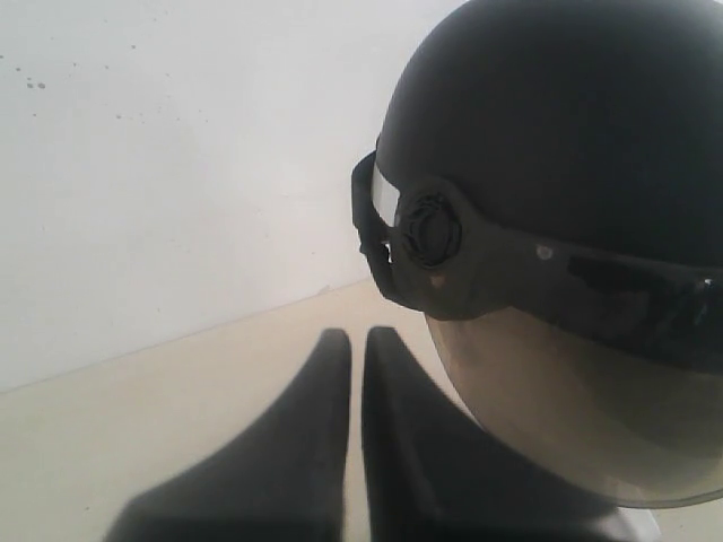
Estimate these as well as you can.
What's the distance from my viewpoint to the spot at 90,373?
About 714 mm.
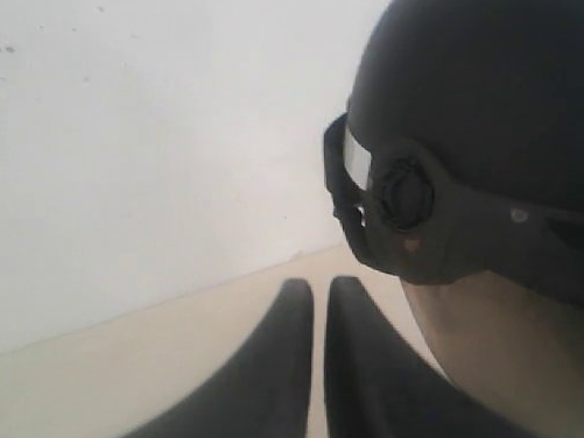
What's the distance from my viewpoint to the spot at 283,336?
About 90 mm.
